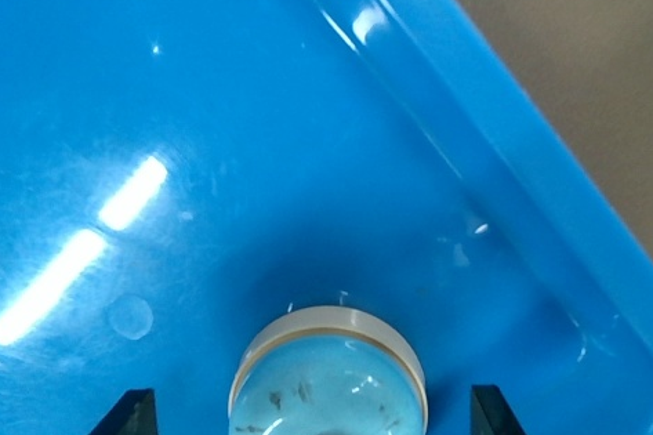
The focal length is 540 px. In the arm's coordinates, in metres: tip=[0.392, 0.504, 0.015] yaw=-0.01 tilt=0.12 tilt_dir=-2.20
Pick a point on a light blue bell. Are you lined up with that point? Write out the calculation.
Light blue bell: pixel (325, 421)
Spot straight below the gripper: (313, 396)
Error right in the image ~ 0.006 m
Error up in the image ~ 0.008 m, ignoring height (the point only appears below the landing spot because of the viewpoint)
Image right, in the arm's axes = (cos(yaw), sin(yaw)) = (cos(-0.01), sin(-0.01)) = (1.000, -0.010)
Image up, in the arm's axes = (-sin(yaw), cos(yaw)) = (0.010, 1.000)
Move = error right * image right + error up * image up = 0.006 * (1.000, -0.010) + 0.008 * (0.010, 1.000) = (0.006, 0.008) m
Goal = tip + move = (0.392, 0.504) + (0.006, 0.008) = (0.398, 0.512) m
Length of the move = sqrt(0.006**2 + 0.008**2) = 0.010 m
Lined up (within 0.02 m)? 0.010 < 0.02, so yes
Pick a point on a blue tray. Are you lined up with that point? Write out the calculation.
Blue tray: pixel (180, 75)
Spot straight below the gripper: (313, 396)
Error right in the image ~ -0.039 m
Error up in the image ~ 0.097 m
Image right, in the arm's axes = (cos(yaw), sin(yaw)) = (cos(-0.01), sin(-0.01)) = (1.000, -0.010)
Image up, in the arm's axes = (-sin(yaw), cos(yaw)) = (0.010, 1.000)
Move = error right * image right + error up * image up = -0.039 * (1.000, -0.010) + 0.097 * (0.010, 1.000) = (-0.038, 0.097) m
Goal = tip + move = (0.392, 0.504) + (-0.038, 0.097) = (0.354, 0.601) m
Length of the move = sqrt((-0.038)**2 + 0.097**2) = 0.104 m
Lined up (within 0.02 m)? 0.104 >= 0.02, so no
